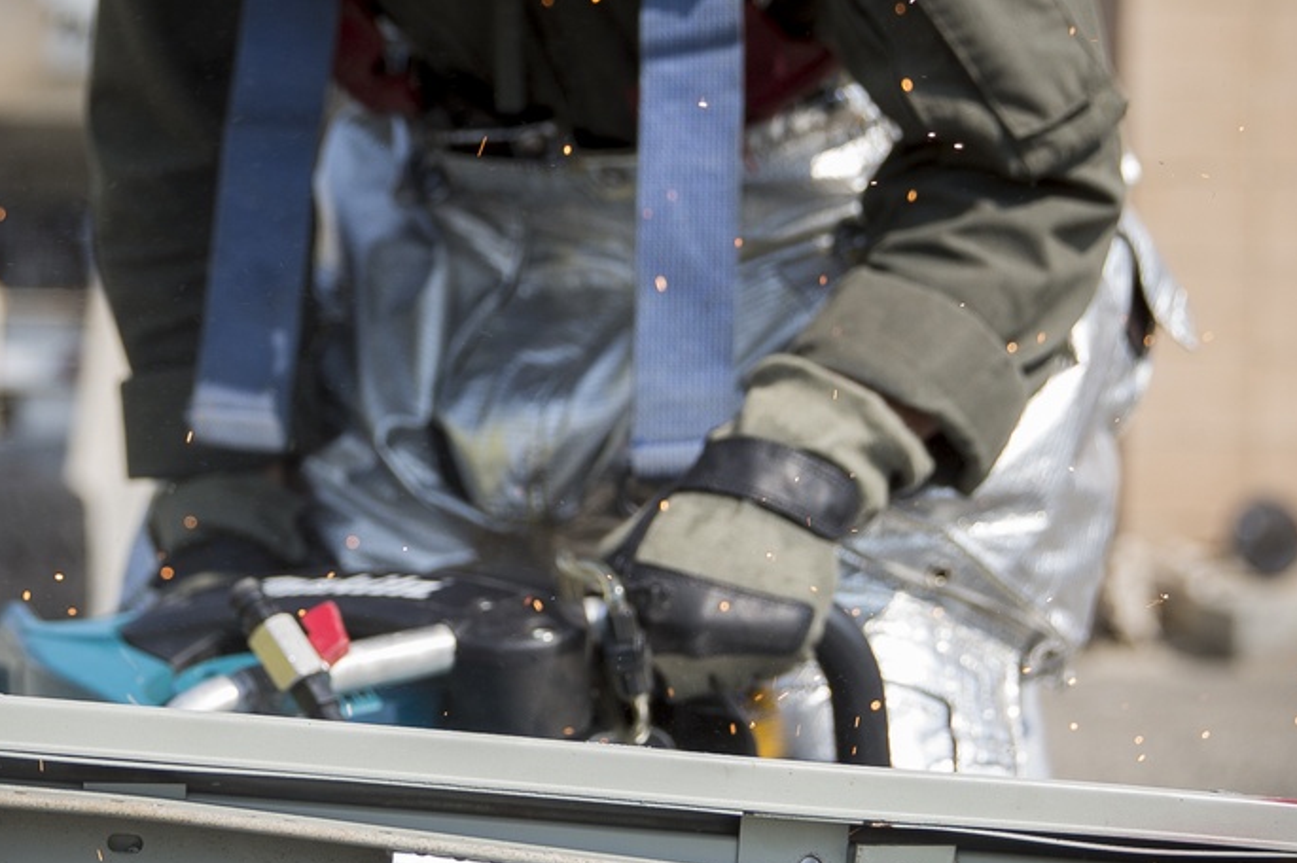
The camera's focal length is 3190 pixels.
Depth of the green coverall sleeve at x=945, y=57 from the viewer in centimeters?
Estimated at 145cm.
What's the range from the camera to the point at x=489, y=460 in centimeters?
164cm or so.
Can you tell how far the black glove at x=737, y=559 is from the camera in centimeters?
About 134cm from the camera.
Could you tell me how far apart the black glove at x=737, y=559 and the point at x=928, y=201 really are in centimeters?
~23cm
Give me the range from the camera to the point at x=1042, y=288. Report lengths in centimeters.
Estimated at 145cm.
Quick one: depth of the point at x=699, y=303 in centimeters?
Depth: 149cm.
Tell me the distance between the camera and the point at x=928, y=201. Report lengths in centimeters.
Somewhere near 148cm.
